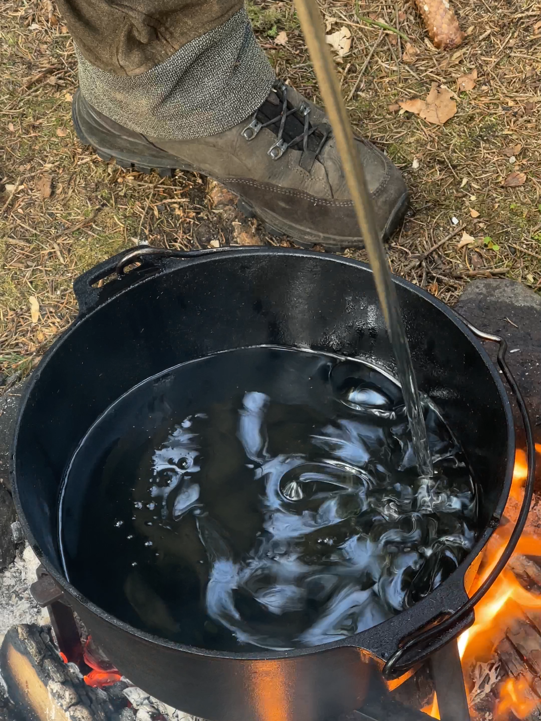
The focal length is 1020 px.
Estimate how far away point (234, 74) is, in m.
0.85
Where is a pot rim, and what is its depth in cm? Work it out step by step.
Position in the image: (308, 650)
Edge pixels: (9, 455), (507, 495)
Apparent size = sqrt((507 - 9)^2 + (495 - 455)^2) = 500 px
Actual size ≈ 28.4 cm
Distance = focal length * actual size / apparent size = 1020 * 28.4 / 500 = 57.9 cm
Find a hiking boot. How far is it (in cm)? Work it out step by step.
Position in the image: (265, 168)
Edge pixels: (75, 119), (407, 200)
Apparent size = sqrt((407 - 75)^2 + (200 - 119)^2) = 342 px
Actual size ≈ 30.6 cm
Distance = focal length * actual size / apparent size = 1020 * 30.6 / 342 = 91.3 cm
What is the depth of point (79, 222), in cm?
96.7
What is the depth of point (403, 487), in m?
0.72
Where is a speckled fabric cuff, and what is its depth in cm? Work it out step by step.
Position in the image: (187, 85)
Edge pixels: (96, 107), (270, 65)
Apparent size = sqrt((270 - 96)^2 + (107 - 65)^2) = 179 px
Actual size ≈ 15.1 cm
Distance = focal length * actual size / apparent size = 1020 * 15.1 / 179 = 86.0 cm
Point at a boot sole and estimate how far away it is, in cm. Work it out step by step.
Position in the image: (244, 204)
Edge pixels: (77, 135), (386, 238)
Apparent size = sqrt((386 - 77)^2 + (238 - 135)^2) = 326 px
Actual size ≈ 30.1 cm
Distance = focal length * actual size / apparent size = 1020 * 30.1 / 326 = 94.2 cm
